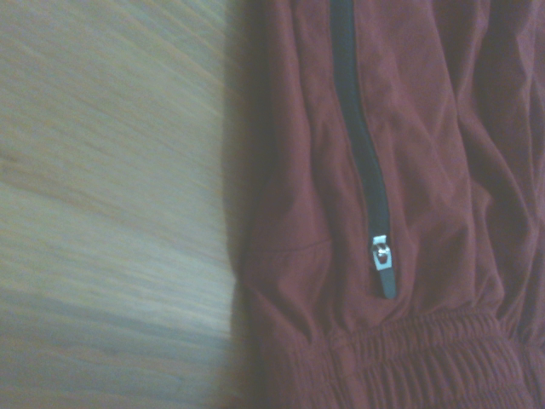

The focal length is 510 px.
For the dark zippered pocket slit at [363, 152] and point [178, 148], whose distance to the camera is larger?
the dark zippered pocket slit at [363, 152]
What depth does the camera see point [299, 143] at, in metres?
0.160 meters
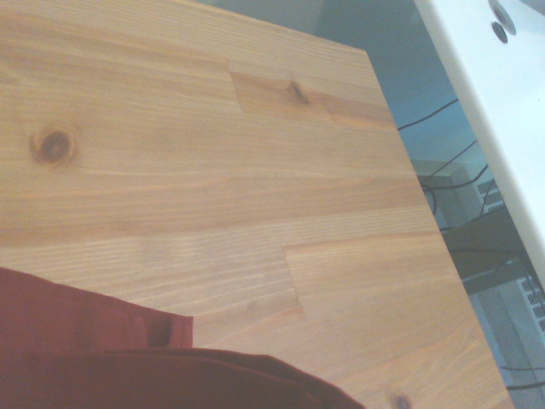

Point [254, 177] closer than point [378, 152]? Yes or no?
yes
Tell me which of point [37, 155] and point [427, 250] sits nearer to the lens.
point [37, 155]
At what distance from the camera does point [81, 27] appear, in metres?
0.288 meters
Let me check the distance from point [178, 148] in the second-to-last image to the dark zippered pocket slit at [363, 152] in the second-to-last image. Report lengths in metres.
0.063 meters
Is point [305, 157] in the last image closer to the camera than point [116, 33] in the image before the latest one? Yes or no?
no
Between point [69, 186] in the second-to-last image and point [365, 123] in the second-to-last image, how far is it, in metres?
0.099 meters
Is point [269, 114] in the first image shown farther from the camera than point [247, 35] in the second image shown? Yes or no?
no
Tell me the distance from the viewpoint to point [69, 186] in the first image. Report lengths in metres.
0.125 meters
